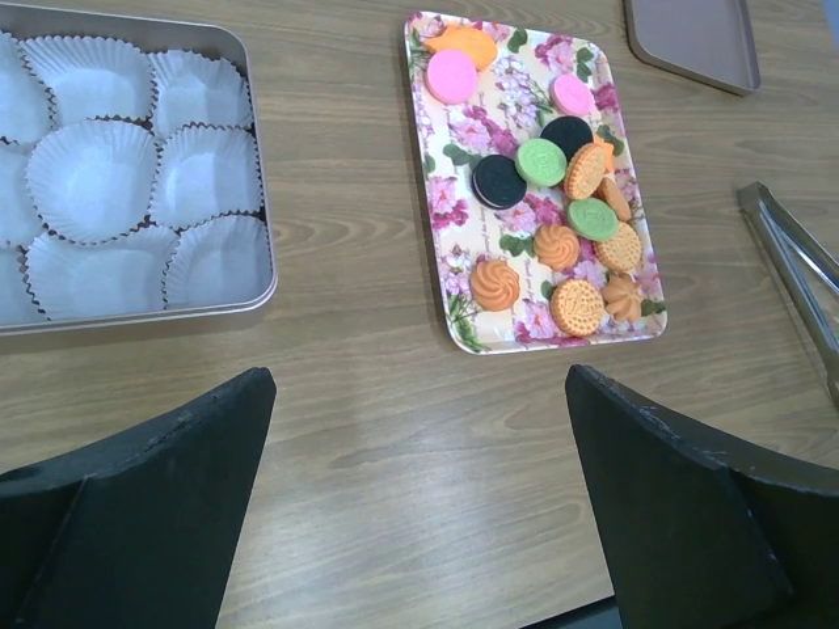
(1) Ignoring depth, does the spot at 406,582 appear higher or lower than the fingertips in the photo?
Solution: lower
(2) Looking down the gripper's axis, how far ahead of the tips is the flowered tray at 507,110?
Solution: 35.1 centimeters
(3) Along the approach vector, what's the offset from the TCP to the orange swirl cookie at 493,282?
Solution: 19.2 centimeters
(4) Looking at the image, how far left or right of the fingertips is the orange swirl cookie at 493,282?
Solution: right by 5.6 centimeters
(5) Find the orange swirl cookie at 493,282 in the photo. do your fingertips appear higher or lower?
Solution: lower
